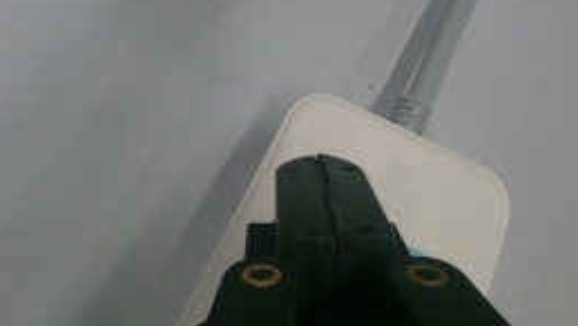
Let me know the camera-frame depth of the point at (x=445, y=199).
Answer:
139 mm.
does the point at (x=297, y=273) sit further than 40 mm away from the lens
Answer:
Yes.
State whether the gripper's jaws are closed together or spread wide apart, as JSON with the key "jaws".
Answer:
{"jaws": "closed together"}
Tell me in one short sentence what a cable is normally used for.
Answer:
A cable is normally used to carry electrical power or data.
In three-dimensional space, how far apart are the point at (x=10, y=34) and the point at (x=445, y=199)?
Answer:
159 mm.
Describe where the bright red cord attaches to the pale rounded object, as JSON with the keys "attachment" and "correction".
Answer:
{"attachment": "at the object's far edge, toward the top of the photo", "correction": "the cord is grey, not bright red"}
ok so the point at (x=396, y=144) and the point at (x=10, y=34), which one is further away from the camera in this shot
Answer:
The point at (x=10, y=34).
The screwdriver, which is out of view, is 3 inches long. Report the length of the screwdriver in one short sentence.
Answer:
The screwdriver is 3 inches long.
